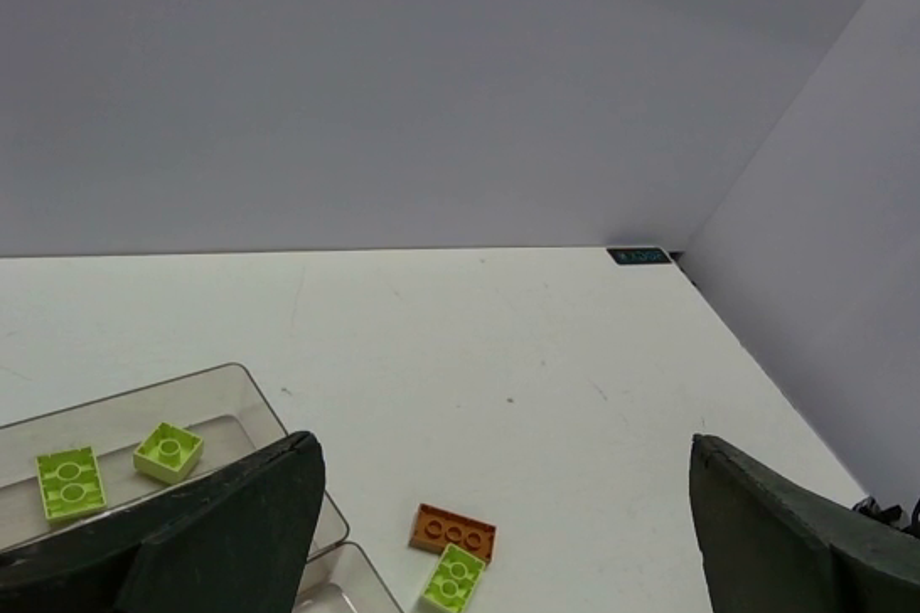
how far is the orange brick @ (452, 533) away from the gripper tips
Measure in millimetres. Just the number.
382

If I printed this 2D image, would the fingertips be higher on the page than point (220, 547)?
yes

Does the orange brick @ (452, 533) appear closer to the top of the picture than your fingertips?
no

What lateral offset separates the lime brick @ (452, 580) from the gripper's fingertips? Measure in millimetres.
left: 48

